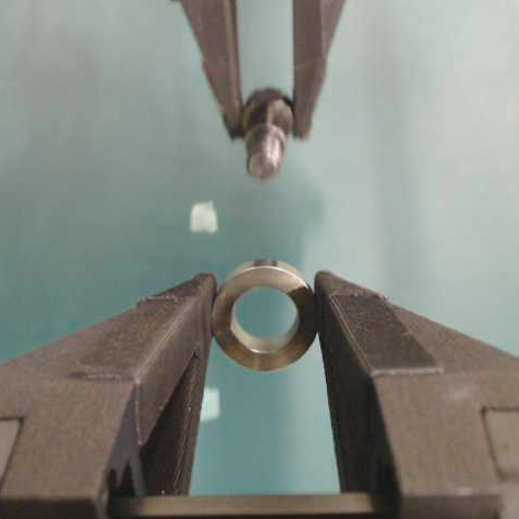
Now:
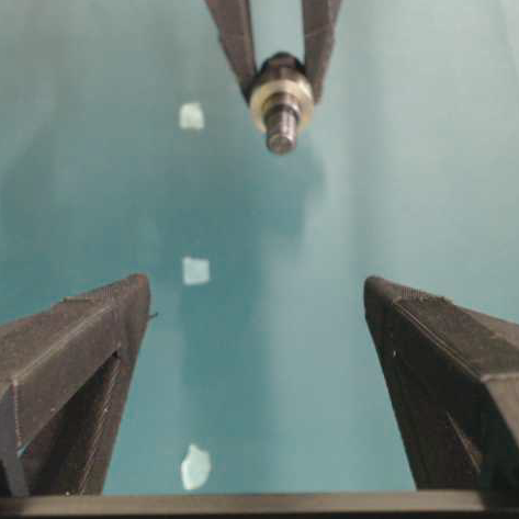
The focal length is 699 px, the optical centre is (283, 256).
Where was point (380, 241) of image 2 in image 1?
hidden
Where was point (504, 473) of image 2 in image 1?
on the gripper
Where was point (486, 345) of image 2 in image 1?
on the gripper
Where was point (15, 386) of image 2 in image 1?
on the gripper
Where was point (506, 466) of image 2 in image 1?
on the gripper
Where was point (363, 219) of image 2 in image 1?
hidden
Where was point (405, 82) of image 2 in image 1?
[429, 158]
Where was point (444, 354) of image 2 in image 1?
on the gripper
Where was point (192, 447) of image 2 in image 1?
out of view
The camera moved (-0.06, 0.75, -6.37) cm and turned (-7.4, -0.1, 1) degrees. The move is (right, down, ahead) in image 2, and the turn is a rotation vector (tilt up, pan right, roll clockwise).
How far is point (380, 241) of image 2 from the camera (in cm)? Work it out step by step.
In image 1: hidden, so can't triangulate
Estimated depth ≈ 30.3 cm
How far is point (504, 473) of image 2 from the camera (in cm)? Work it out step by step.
In image 1: it moves with the camera, so can't triangulate
Estimated depth ≈ 7.7 cm
